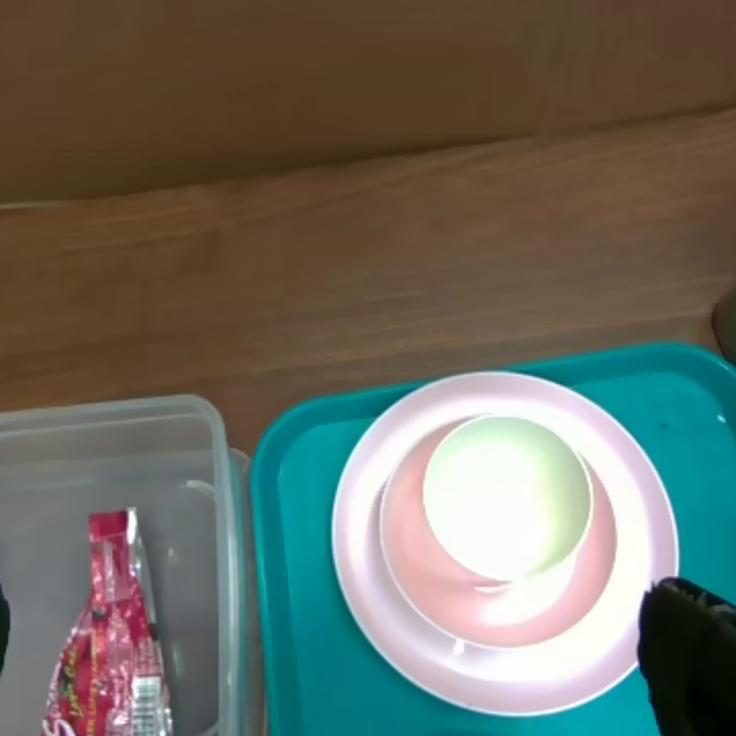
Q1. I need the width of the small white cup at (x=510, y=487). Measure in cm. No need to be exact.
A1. 7cm

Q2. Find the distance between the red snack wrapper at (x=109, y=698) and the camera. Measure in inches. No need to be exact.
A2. 14in

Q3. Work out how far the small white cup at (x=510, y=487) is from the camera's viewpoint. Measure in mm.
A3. 302mm

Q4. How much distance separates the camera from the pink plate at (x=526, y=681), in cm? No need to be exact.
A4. 34cm

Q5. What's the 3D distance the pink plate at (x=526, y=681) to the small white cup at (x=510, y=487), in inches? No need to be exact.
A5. 5in

